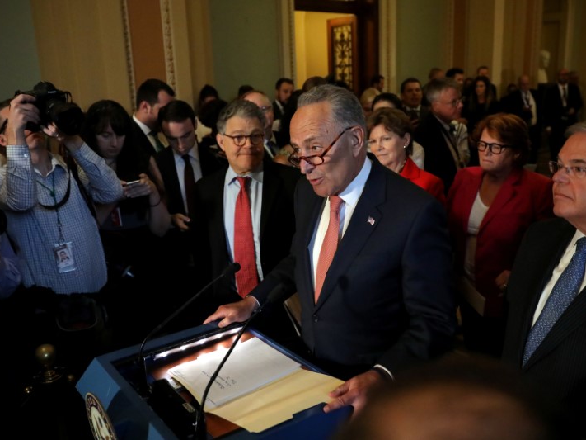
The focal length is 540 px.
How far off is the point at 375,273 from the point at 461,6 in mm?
9545

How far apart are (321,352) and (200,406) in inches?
24.0

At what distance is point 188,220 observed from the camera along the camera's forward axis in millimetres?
2671

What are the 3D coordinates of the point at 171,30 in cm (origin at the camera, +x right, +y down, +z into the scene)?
(-112, -175, 500)

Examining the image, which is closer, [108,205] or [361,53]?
[108,205]

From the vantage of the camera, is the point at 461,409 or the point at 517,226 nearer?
the point at 461,409

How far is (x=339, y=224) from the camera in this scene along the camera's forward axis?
158 cm

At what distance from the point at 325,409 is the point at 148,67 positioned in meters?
4.49

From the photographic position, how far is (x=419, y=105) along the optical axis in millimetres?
6130

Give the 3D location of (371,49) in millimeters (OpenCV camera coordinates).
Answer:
(1255, -2738, 8732)

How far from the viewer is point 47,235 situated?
2.17 meters

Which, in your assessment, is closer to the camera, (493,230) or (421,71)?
(493,230)

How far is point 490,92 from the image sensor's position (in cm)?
797

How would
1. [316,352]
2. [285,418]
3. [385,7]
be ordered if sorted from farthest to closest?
[385,7] → [316,352] → [285,418]

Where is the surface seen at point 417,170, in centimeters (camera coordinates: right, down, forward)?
(62, -25, 271)

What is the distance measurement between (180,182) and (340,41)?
6806mm

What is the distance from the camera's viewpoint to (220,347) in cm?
140

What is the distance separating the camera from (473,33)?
9.84m

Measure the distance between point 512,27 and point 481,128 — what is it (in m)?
8.39

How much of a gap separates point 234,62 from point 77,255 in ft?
16.6

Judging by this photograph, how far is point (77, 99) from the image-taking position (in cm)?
462

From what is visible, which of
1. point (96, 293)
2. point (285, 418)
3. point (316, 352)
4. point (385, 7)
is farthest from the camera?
point (385, 7)

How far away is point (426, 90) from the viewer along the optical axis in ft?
13.9
